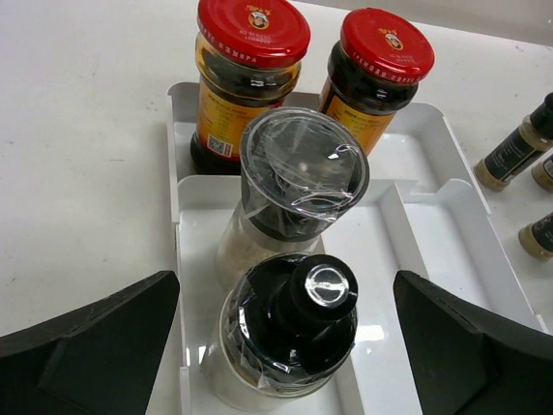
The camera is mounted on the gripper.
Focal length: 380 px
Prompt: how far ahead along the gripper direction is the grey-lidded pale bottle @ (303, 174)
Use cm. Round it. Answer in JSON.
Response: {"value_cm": 4}

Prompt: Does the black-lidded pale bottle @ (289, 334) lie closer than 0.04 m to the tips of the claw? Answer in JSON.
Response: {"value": true}

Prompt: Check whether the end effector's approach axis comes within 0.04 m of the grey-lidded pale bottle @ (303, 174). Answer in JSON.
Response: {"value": true}

